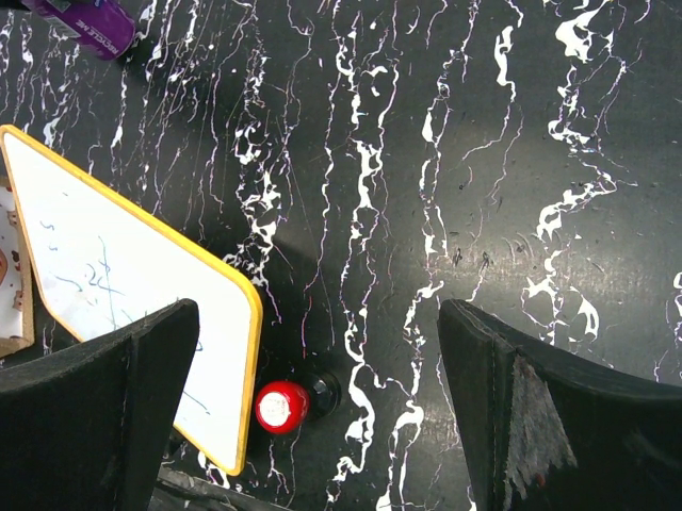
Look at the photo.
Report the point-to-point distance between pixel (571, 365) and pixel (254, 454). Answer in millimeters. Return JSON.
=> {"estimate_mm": 350}
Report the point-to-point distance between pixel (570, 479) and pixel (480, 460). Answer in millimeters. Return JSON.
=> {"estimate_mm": 42}
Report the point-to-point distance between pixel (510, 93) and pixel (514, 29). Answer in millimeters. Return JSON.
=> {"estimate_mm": 56}
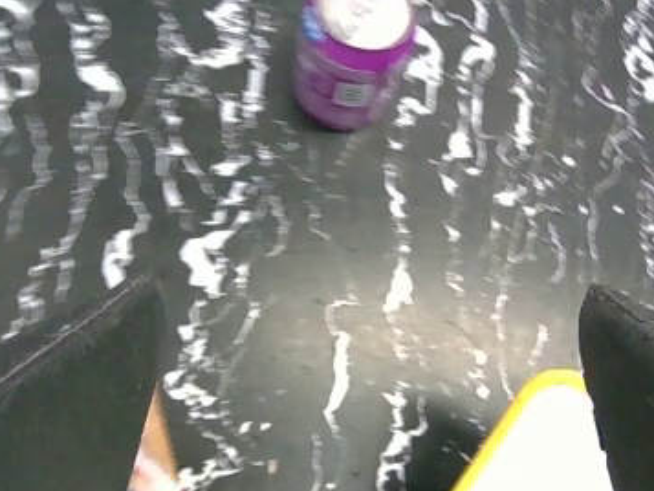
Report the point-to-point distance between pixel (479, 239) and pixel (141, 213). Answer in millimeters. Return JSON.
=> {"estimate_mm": 218}
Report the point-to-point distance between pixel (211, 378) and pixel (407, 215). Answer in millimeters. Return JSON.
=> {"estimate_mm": 161}
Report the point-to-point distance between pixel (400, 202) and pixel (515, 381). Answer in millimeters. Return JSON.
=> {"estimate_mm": 138}
